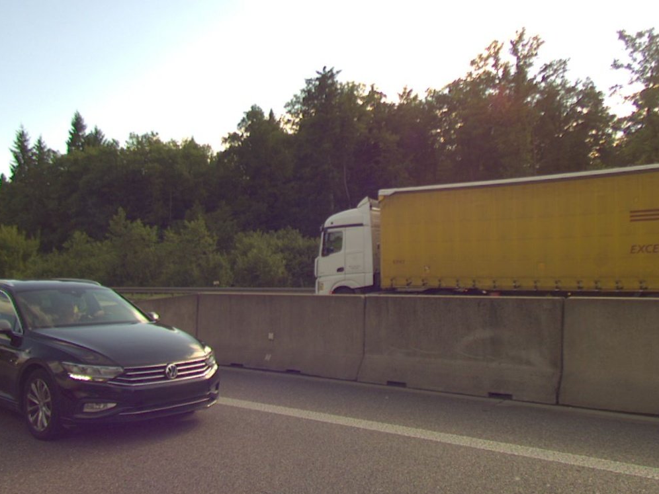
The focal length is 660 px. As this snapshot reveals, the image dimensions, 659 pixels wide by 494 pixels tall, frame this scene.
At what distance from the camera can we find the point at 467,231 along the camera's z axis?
64.7 ft

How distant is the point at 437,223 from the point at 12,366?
50.9 feet

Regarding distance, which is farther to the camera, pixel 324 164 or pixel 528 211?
pixel 324 164

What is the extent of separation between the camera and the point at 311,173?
7602cm

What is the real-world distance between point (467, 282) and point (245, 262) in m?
23.0

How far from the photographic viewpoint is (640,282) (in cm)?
1698

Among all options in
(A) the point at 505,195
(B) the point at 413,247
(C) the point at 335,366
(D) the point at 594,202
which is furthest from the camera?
(B) the point at 413,247

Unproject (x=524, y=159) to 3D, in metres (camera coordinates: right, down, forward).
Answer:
(20.70, -9.01, 72.54)

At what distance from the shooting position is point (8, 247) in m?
60.0

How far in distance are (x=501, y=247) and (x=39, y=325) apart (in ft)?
46.5

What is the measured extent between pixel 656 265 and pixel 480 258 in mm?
4513

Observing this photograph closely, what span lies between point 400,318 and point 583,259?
34.9 feet

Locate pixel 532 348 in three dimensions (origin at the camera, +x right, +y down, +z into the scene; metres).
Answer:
(2.32, 1.14, 7.75)

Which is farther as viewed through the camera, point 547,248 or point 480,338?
point 547,248

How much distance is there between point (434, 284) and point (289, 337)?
1097cm

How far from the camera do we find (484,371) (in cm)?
805

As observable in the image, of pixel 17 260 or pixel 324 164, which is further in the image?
pixel 324 164

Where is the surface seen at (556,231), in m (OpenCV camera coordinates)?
(6.07, -0.41, 18.23)

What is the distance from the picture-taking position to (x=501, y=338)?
799 cm

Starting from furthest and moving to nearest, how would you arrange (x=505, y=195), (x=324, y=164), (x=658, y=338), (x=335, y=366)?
(x=324, y=164)
(x=505, y=195)
(x=335, y=366)
(x=658, y=338)

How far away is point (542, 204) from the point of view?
18460 millimetres

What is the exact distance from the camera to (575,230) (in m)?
18.0

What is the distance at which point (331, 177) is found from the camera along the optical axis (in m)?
76.4
